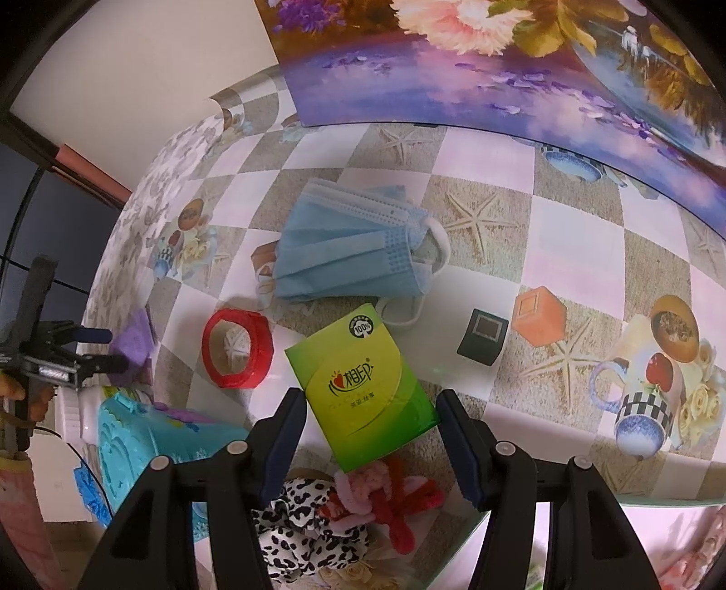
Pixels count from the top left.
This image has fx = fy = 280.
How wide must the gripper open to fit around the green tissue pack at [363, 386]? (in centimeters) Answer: Probably around 4 centimeters.
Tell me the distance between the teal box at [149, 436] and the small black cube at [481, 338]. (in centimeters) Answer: Around 17 centimeters.
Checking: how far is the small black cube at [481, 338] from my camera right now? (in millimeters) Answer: Its depth is about 131 millimeters.
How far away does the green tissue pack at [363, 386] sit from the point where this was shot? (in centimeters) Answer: It's roughly 11 centimeters from the lens.
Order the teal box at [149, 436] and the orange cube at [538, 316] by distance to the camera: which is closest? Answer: The teal box is in front.
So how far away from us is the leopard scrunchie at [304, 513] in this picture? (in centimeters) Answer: Roughly 11 centimeters from the viewpoint.
